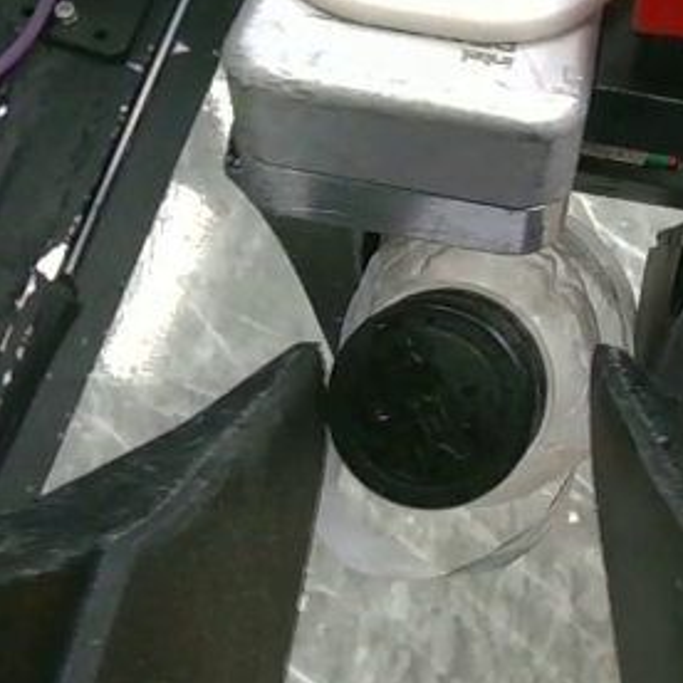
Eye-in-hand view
**Determine the physical width of the black cap. (Unit: mm) Roughly is fine.**
The true width of the black cap is 32 millimeters.

**Give me the range from the camera to the black cap. (Unit: mm) Roughly is fine.**
In camera coordinates, the black cap has a depth of 136 millimeters.

